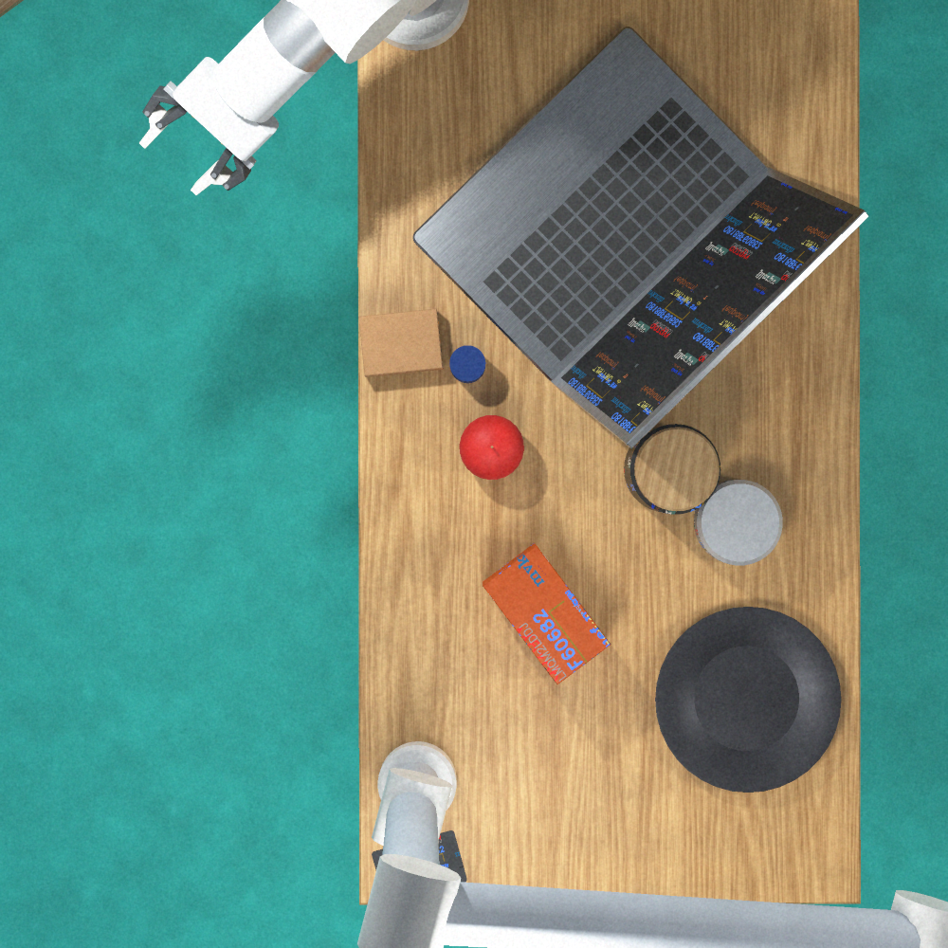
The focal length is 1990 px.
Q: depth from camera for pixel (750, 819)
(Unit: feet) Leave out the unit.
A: 6.6
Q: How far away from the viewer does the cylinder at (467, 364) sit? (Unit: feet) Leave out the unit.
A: 6.4
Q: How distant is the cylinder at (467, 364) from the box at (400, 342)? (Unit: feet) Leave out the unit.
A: 0.2
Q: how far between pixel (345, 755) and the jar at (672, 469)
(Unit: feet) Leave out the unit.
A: 3.6
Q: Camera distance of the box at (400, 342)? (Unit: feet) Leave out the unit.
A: 6.5
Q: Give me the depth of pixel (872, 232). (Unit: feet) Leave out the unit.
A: 9.3
